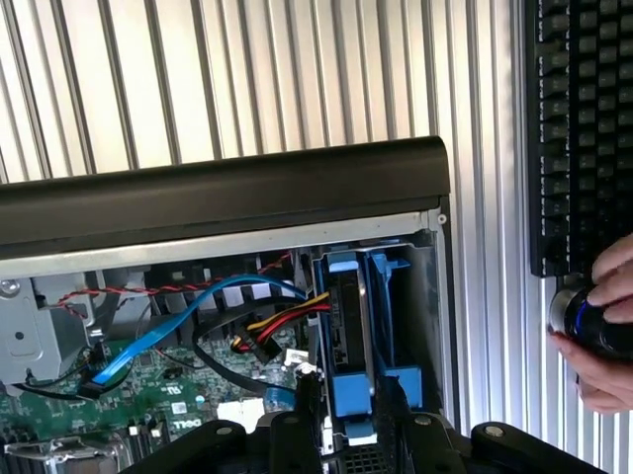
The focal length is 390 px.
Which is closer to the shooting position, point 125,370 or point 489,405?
point 125,370

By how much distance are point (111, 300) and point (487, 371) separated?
0.364 meters

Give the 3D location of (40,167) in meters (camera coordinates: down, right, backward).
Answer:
(-0.068, -0.254, -0.355)

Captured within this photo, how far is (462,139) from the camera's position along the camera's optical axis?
0.365 meters

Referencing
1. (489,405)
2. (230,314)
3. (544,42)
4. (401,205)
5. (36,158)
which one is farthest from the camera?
(489,405)

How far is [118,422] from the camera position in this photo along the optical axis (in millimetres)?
375

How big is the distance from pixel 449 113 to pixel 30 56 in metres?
0.378

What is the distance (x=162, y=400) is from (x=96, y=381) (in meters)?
0.144

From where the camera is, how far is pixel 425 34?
348 mm

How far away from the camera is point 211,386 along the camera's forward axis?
1.224 feet

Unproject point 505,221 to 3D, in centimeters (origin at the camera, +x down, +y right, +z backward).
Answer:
(-1.9, 18.6, -38.0)

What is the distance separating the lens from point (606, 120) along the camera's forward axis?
33.1 centimetres

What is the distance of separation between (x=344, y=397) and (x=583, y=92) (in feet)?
1.042

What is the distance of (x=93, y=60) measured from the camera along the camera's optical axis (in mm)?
341

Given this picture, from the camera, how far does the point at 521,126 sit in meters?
0.364

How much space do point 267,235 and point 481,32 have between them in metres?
0.296

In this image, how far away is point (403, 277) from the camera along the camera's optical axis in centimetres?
26.1

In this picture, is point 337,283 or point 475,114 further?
point 475,114

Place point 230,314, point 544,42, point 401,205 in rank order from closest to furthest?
point 401,205 < point 230,314 < point 544,42

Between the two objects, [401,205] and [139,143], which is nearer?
[401,205]

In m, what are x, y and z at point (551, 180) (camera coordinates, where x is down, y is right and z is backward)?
(-0.055, 0.209, -0.343)

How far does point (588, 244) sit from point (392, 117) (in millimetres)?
216

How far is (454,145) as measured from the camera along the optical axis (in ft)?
1.201
